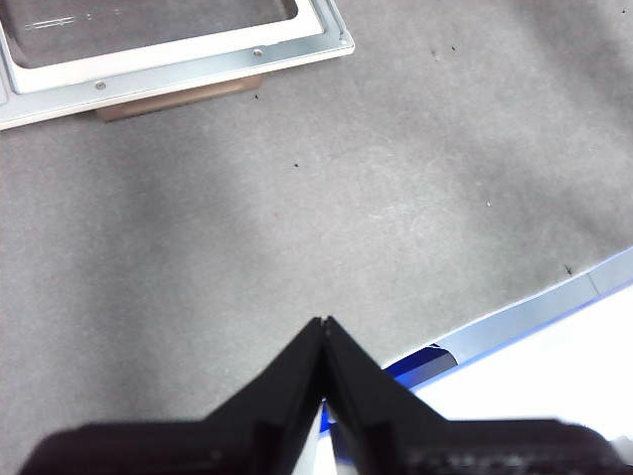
Measured point to point, the surface at (414, 321) and the surface at (520, 166) are 20 cm apart.
Judging by eye, the surface at (17, 141) is 36 cm from the camera.
Looking at the surface at (59, 275) and the surface at (520, 166), what sits nearer the lens is the surface at (59, 275).
